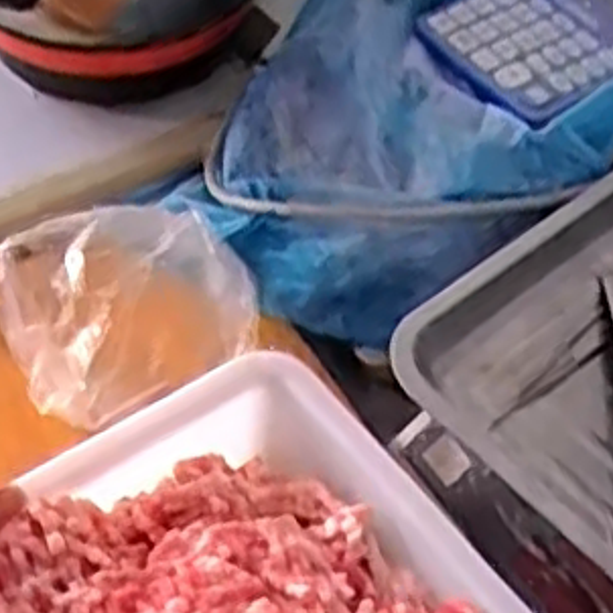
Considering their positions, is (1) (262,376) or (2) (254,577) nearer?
(2) (254,577)

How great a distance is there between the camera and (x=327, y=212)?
767 millimetres

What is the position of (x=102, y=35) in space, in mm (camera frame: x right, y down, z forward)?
(-148, -195, 837)

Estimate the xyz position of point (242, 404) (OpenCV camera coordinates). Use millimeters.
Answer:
(-36, 56, 640)

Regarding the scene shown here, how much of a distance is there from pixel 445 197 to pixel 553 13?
0.15 m

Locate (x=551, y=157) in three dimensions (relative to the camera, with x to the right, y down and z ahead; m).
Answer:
(0.151, -0.092, 0.743)

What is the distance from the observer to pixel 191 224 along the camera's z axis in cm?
74.6

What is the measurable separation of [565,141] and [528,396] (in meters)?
0.17

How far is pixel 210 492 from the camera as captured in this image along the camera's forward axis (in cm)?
61.5

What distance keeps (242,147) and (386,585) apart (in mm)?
372

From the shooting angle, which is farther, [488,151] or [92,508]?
[488,151]

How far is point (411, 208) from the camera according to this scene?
766mm

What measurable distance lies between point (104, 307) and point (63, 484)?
15.2 cm

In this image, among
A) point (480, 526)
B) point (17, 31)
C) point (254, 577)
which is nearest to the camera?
point (254, 577)

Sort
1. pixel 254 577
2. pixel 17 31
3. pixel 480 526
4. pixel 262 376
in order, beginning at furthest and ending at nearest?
pixel 17 31 → pixel 480 526 → pixel 262 376 → pixel 254 577

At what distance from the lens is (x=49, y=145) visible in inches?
56.91

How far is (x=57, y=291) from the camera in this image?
2.490 ft

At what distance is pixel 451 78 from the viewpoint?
787 mm

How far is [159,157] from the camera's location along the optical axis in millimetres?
891

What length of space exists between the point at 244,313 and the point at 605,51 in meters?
0.29

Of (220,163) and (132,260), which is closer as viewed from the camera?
(132,260)

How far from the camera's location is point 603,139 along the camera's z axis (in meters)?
0.76

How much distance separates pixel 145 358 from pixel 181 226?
9.2 cm
